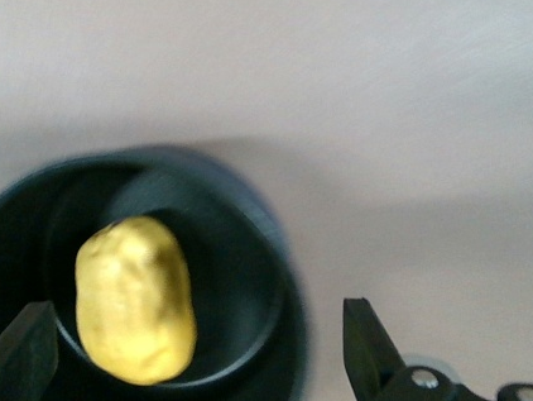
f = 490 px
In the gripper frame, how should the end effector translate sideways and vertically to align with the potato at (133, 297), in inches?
It's 1.4 in left and 1.1 in down in the gripper's frame.

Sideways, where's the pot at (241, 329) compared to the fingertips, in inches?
I'd say 0.7 in right.

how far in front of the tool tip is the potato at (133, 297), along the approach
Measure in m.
Looks like 0.065 m.

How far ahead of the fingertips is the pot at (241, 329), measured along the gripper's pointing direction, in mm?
Estimated 109 mm.

